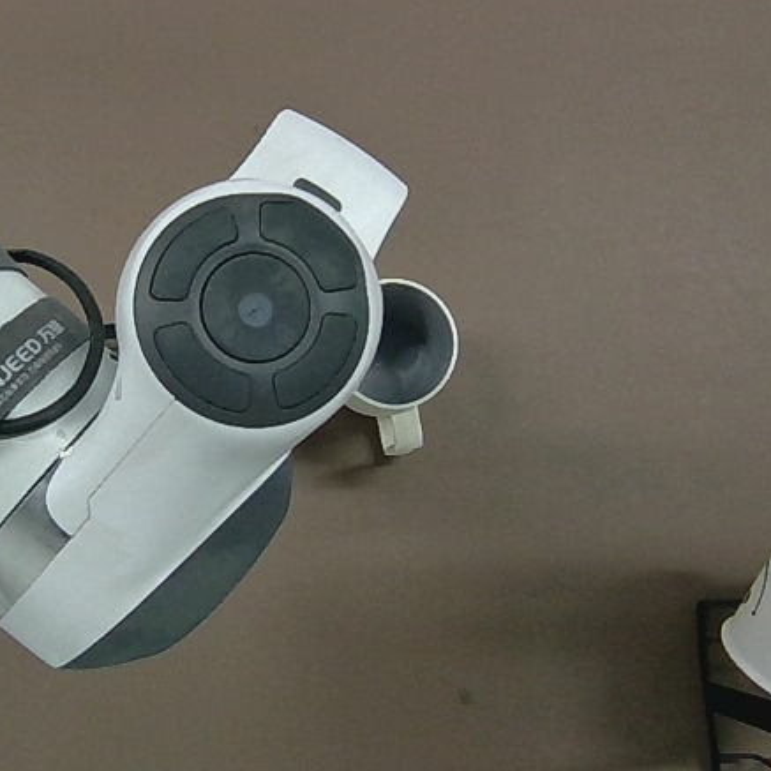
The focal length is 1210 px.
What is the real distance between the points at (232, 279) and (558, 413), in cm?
55.9
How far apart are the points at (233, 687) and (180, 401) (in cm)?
53.6
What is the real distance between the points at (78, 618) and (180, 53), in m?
0.60
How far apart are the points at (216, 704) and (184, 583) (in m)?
0.48
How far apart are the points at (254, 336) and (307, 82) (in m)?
0.58
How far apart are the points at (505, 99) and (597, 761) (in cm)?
47.2
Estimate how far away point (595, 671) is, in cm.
83.7
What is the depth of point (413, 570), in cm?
84.3
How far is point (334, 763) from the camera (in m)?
0.83
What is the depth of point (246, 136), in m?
0.88
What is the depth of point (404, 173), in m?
0.88
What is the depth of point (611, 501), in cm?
84.7
